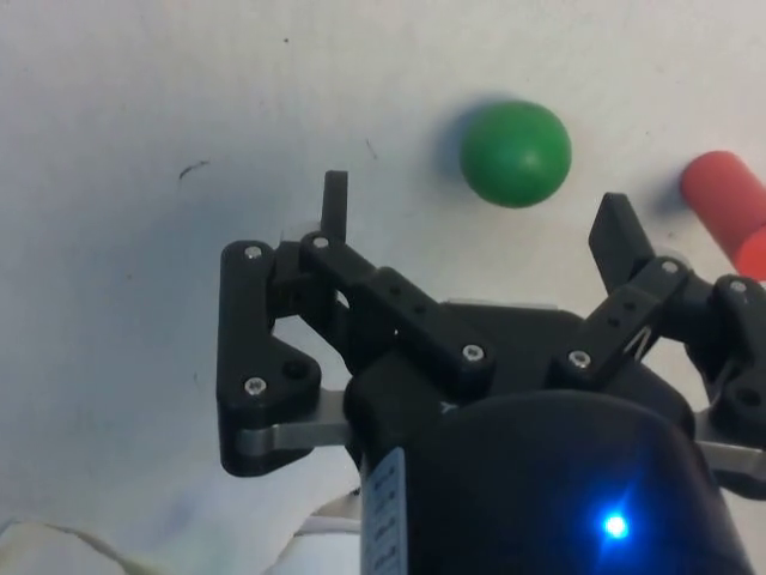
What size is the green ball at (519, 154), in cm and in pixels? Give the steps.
Real span ≈ 4.3 cm
Opposite edges: (461, 154), (570, 154)
Span in the image = 570 − 461 = 109 px
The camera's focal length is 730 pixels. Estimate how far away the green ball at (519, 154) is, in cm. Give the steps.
Distance from the camera = focal length × real span / span in the image = 730 × 4.3 / 109 = 28.8 cm
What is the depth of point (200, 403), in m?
0.41
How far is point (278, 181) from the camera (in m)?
0.33
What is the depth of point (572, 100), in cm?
30.8
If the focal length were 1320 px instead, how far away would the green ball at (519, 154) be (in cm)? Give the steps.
Distance from the camera = focal length × real span / span in the image = 1320 × 4.3 / 109 = 52.1 cm
